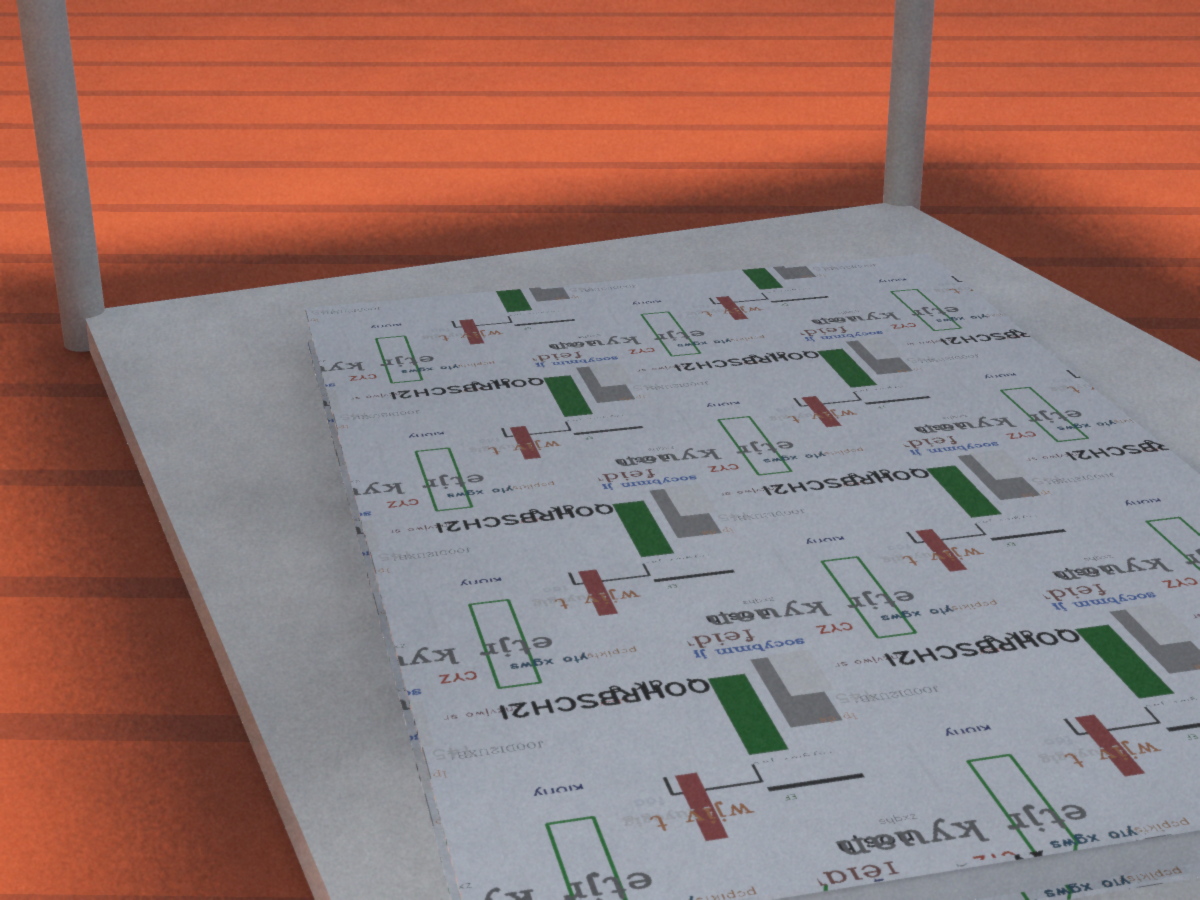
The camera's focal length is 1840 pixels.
**Question:** Would pixel 1126,115 be more than 30 cm from the camera in this shot?
**Answer:** Yes.

**Question:** Can you tell how far pixel 538,851 is from the camera?
**Answer:** The camera is 25.9 cm from pixel 538,851.

**Question:** Q: distance between pixel 754,857 and pixel 1006,681?
**Answer:** roughly 6.4 cm

